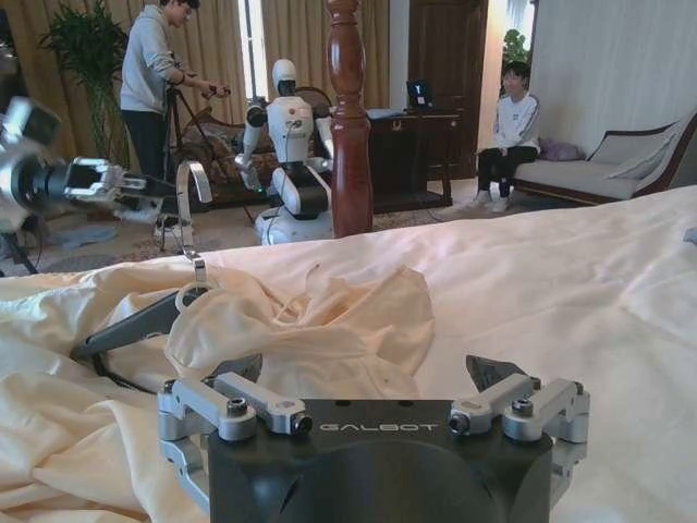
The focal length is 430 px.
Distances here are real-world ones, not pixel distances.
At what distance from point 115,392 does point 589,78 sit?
4.26m

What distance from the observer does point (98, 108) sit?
13.481 ft

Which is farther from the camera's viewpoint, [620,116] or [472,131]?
[472,131]

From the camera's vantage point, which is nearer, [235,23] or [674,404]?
[674,404]

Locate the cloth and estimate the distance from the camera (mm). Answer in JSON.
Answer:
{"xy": [317, 316], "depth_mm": 477}

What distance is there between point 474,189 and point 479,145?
88.9 centimetres

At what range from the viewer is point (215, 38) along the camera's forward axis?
465.3cm

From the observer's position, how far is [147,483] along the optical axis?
0.24 metres

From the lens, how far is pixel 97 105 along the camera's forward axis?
4101 millimetres

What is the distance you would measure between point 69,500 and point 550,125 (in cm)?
452.9

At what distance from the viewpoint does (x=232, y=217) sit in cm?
369.8

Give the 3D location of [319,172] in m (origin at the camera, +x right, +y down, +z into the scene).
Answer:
(-0.149, -0.591, 2.745)

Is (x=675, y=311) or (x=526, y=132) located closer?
(x=675, y=311)

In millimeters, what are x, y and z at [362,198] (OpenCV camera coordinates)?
(45, -152, 990)

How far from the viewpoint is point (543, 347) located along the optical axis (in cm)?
45.0

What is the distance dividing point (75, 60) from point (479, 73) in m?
4.08

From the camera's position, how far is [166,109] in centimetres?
290.0

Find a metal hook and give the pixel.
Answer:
(184, 205)

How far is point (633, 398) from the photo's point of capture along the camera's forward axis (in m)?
0.38
